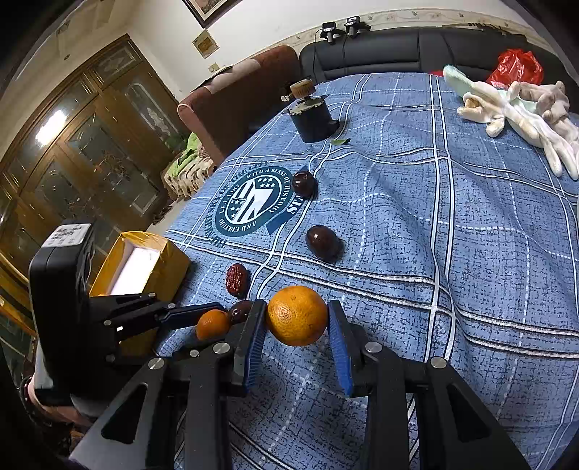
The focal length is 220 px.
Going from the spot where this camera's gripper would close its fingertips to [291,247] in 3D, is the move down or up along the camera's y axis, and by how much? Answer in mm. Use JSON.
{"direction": "up", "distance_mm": 37}

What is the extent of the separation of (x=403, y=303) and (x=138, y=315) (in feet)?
0.65

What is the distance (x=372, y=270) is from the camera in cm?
15.4

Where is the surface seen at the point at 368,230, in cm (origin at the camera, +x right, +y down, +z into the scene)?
(5.9, -1.5, 17.4)

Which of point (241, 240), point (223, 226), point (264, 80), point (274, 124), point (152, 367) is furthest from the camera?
point (264, 80)

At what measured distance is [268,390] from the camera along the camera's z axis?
5.33 inches

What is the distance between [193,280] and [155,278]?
4.7cm

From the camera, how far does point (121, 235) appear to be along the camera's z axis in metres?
0.32

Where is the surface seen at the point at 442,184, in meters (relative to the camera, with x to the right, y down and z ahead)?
(0.131, -0.058, 0.162)

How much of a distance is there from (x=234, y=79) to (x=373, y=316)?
1399 mm

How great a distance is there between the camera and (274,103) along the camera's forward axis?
1228 mm

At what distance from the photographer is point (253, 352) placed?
0.262ft

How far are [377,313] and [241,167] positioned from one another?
0.29 m

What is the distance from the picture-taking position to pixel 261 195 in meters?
0.27

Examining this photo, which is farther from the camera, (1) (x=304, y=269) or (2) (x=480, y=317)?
(1) (x=304, y=269)

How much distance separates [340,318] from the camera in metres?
0.10

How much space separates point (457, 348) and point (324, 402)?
0.09 metres

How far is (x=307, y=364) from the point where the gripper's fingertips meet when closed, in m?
0.04

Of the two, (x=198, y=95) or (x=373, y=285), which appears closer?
(x=373, y=285)

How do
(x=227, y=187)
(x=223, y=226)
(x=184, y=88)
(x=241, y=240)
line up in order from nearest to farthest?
1. (x=241, y=240)
2. (x=223, y=226)
3. (x=227, y=187)
4. (x=184, y=88)

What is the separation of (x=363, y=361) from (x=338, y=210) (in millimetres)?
149

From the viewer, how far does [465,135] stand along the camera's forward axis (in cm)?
18.3

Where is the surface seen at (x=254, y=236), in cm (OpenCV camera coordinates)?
(-4.4, -1.2, 23.4)

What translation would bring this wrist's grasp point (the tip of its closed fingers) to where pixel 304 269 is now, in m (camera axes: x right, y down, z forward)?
(0.007, -0.019, 0.053)

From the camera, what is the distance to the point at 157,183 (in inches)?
100.20

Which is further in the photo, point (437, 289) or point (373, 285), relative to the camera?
point (373, 285)

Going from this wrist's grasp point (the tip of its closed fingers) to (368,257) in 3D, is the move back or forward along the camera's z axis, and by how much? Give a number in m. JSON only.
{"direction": "forward", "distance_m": 0.032}
